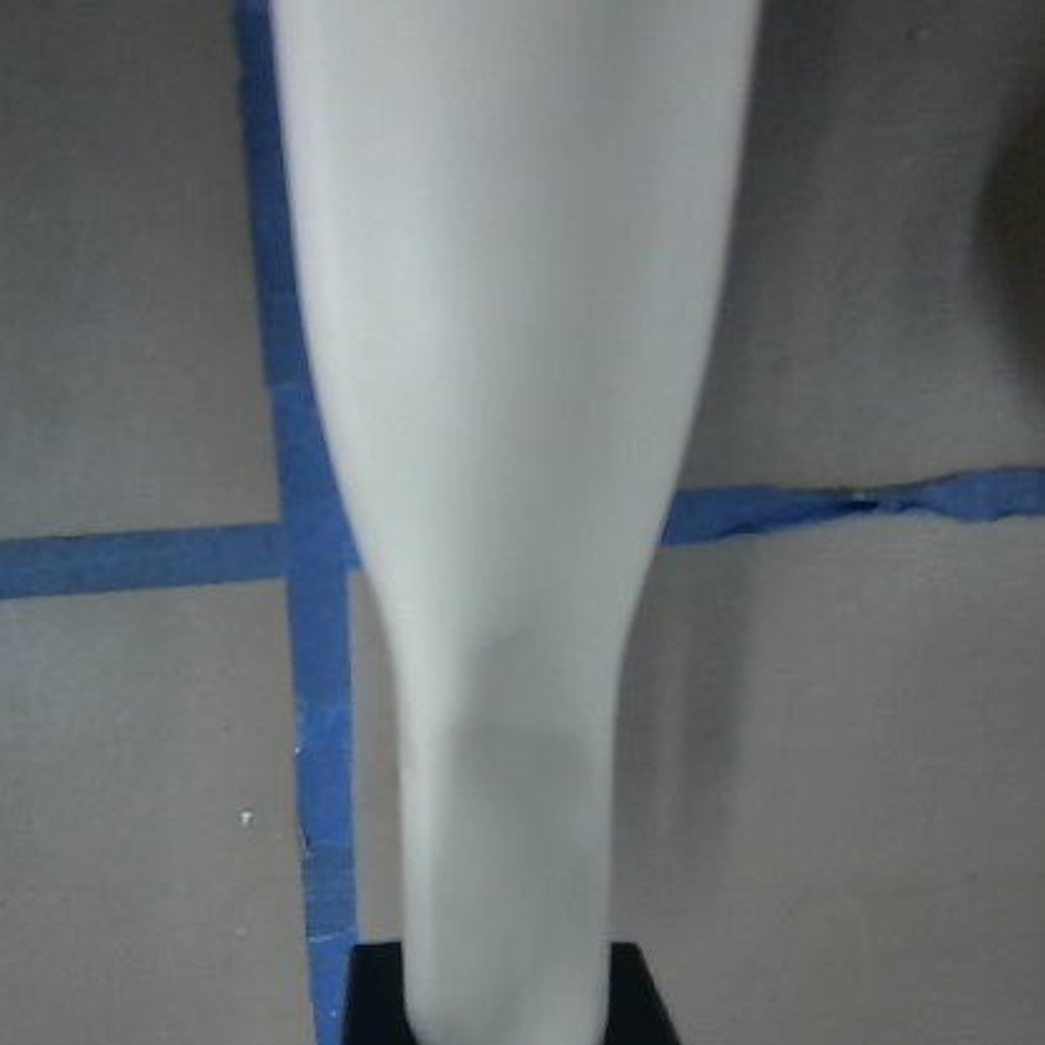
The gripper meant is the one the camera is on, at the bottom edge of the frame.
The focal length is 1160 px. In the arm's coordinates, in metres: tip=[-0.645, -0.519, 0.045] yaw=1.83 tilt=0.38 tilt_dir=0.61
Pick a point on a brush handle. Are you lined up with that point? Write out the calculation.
Brush handle: at (512, 627)
Going straight down, the gripper lands at: (493, 1022)
Error right in the image ≈ 0.001 m
Error up in the image ≈ 0.064 m
Image right, in the arm's axes = (cos(yaw), sin(yaw)) = (cos(1.83), sin(1.83)) = (-0.256, 0.967)
Image up, in the arm's axes = (-sin(yaw), cos(yaw)) = (-0.967, -0.256)
Move = error right × image right + error up × image up = 0.001 × (-0.256, 0.967) + 0.064 × (-0.967, -0.256) = (-0.062, -0.015) m
Goal = tip + move = (-0.645, -0.519) + (-0.062, -0.015) = (-0.707, -0.534) m
Length of the move = √((-0.062)² + (-0.015)²) = 0.064 m
Lined up (within 0.02 m)? 0.064 ≥ 0.02, so no
